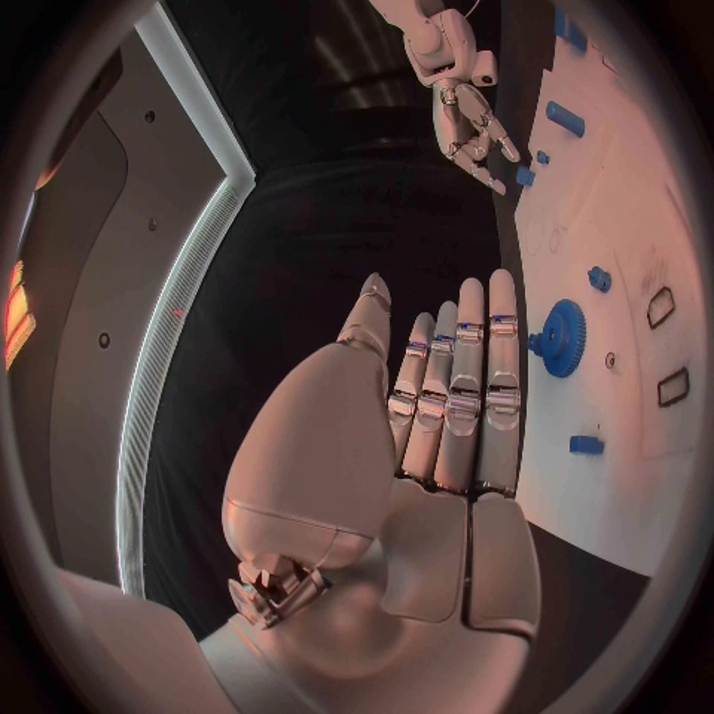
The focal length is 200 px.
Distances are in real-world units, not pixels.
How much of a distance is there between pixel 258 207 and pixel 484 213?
1119 mm

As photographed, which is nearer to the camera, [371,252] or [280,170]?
[371,252]

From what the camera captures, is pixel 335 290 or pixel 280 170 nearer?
pixel 335 290

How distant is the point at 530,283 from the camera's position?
0.213 meters

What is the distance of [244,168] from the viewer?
3.107 ft

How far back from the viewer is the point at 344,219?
737mm

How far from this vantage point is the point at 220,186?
873 mm

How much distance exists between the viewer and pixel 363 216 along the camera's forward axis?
716mm

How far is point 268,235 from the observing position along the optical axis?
0.834 metres

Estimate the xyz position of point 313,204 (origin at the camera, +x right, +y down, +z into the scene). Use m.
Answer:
(-0.217, -0.557, 0.812)

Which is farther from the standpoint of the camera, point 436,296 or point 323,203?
point 323,203

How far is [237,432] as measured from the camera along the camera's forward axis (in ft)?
2.035

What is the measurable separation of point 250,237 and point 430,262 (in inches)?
34.00

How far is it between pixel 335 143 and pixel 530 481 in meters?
1.324

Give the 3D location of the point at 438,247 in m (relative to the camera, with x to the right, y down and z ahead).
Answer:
(0.253, -0.287, 0.599)

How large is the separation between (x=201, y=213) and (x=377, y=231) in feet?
3.378

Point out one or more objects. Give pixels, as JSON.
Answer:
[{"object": "blue gear", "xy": [563, 336]}]

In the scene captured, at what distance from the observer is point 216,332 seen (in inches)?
30.03
